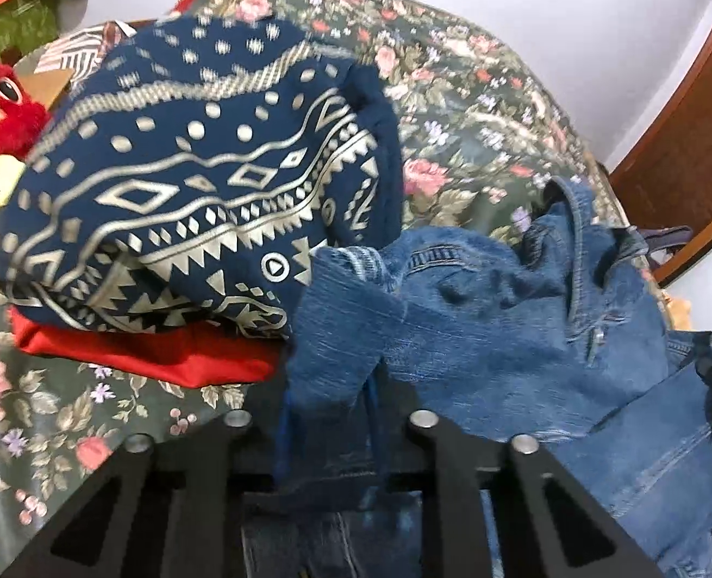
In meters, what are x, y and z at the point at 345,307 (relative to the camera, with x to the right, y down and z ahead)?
(-0.002, 0.005, 0.083)

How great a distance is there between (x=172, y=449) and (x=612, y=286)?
290mm

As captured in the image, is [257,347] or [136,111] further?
[257,347]

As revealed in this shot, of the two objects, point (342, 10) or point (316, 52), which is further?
point (342, 10)

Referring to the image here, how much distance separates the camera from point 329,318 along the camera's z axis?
0.084 meters

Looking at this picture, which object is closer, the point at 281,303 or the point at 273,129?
the point at 281,303

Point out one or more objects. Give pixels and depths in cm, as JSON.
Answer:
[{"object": "blue denim jacket", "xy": [488, 333], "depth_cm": 16.2}, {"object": "navy patterned folded garment", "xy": [201, 203], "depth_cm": 10.5}]

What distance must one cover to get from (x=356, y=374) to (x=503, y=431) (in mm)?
108

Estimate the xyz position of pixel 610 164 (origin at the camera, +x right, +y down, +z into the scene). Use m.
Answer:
(1.752, -0.802, 1.659)

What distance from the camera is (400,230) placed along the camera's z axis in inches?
6.12

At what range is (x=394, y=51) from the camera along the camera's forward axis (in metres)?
0.378

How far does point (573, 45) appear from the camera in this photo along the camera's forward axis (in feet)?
3.312

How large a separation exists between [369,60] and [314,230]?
0.350 m

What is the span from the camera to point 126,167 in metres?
0.091

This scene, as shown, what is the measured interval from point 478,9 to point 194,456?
1550 millimetres

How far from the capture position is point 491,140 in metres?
0.286

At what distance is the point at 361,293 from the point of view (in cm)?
8.2

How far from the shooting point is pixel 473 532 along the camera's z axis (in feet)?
0.147
